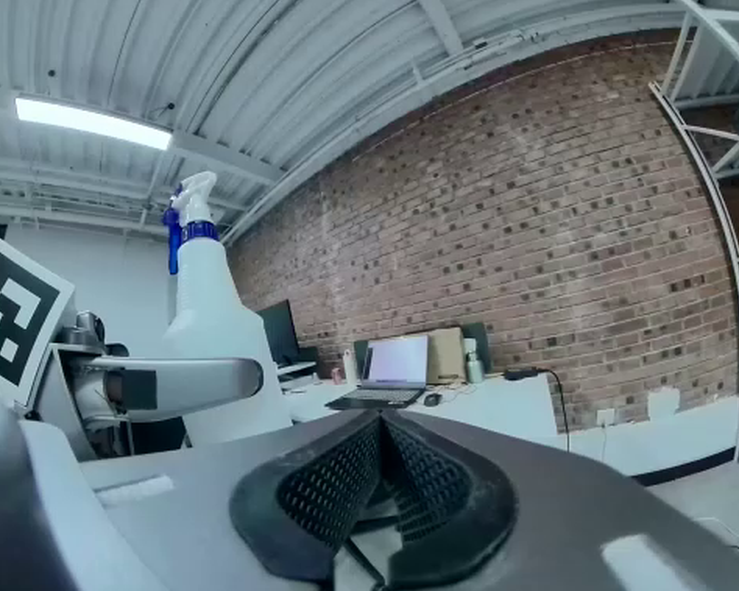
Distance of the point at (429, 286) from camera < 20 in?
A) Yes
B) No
B

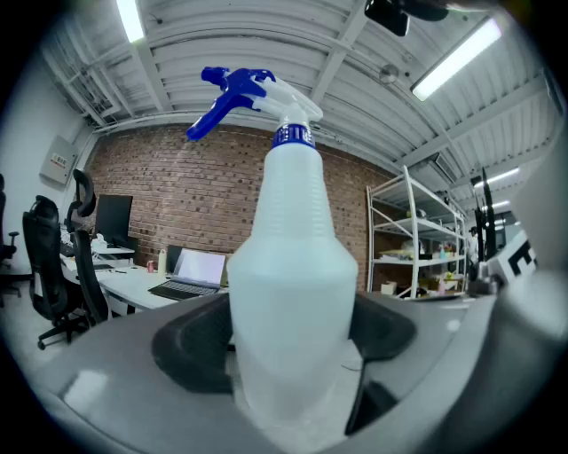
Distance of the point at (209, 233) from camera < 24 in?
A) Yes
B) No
B

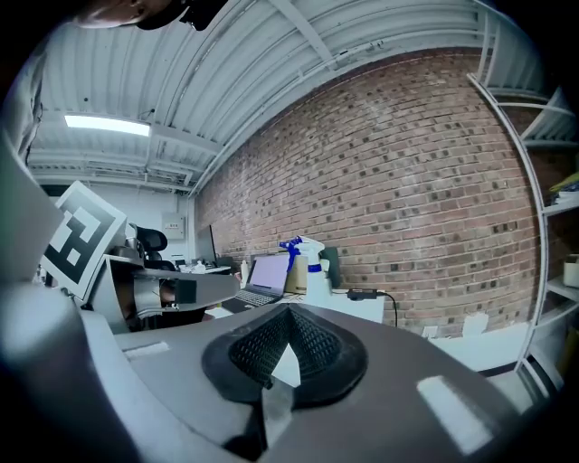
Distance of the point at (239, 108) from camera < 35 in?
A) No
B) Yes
A

